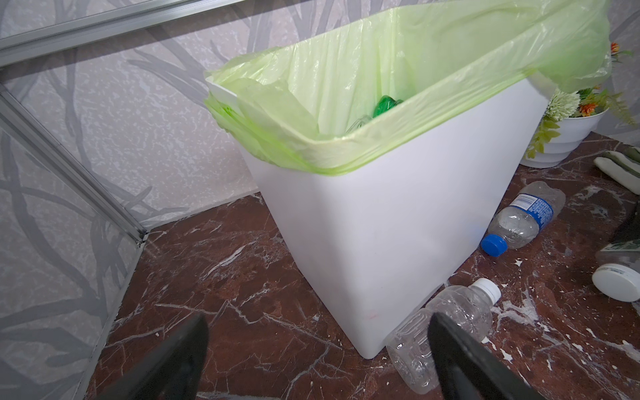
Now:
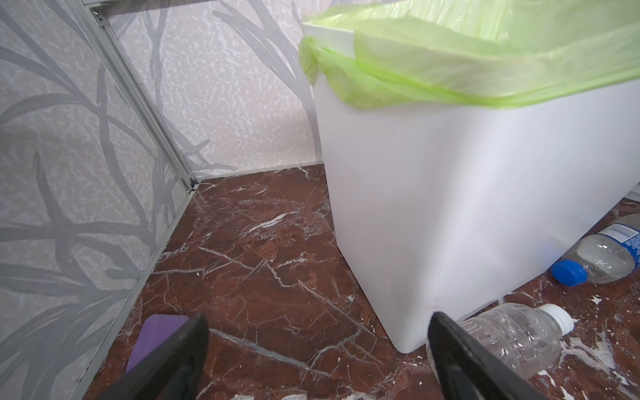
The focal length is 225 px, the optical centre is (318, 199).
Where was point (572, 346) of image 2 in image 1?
[505, 309]
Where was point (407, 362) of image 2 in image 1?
[374, 366]
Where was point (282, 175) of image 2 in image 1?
[236, 206]
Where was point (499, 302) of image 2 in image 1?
[445, 285]
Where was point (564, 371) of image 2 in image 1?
[502, 334]
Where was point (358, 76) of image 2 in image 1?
[247, 139]
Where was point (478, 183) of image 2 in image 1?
[353, 224]
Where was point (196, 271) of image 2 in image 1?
[155, 332]
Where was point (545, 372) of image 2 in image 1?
[487, 339]
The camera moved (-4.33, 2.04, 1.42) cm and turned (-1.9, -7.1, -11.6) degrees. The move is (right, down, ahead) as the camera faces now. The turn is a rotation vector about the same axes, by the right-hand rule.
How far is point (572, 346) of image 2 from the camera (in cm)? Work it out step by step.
Same point in image 1: (505, 309)
Lens distortion: small, but non-square pixels can throw off triangulation
Depth by eye ~ 27.0 cm
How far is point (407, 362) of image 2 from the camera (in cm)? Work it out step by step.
Same point in image 1: (374, 366)
Lens distortion: small, but non-square pixels can throw off triangulation
Depth by eye ~ 28.0 cm
